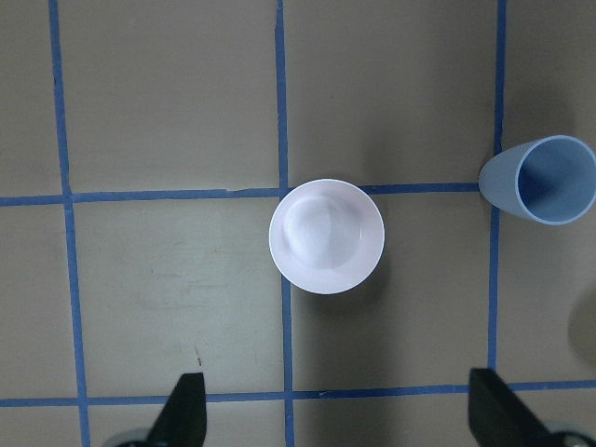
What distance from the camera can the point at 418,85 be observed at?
0.471m

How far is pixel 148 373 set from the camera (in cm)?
50.1

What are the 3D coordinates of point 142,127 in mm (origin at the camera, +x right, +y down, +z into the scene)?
(-175, -105, 471)

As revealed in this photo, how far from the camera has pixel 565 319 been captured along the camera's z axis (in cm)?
50.2

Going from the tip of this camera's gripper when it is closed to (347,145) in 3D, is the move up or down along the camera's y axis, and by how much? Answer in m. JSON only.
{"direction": "up", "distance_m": 0.144}

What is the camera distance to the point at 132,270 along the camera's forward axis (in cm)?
48.7

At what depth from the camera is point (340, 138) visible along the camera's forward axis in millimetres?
476

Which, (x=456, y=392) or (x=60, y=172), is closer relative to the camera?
(x=60, y=172)

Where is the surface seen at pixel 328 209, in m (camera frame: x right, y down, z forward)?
(0.029, -0.015, 0.482)

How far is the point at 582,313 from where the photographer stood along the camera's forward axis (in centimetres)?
50.2

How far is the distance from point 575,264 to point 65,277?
0.583 metres

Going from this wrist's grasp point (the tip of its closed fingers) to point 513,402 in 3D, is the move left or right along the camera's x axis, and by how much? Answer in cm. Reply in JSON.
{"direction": "right", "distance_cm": 4.7}

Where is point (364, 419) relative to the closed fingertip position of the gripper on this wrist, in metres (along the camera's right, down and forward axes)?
(0.062, 0.175, 0.350)

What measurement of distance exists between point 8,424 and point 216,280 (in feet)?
0.991

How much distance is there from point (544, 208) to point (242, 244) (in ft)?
1.049

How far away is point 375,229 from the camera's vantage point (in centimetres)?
45.4

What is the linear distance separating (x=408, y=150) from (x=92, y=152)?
0.348 metres

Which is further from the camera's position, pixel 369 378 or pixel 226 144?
pixel 369 378

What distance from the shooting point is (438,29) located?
465 millimetres

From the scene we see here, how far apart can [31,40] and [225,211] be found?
0.276m

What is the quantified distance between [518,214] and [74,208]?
466 mm

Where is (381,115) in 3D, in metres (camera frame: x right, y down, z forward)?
(0.087, -0.118, 0.474)

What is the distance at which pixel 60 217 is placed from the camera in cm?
48.0

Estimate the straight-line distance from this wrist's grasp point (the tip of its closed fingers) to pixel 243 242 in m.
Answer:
0.337

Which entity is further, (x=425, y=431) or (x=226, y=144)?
(x=425, y=431)
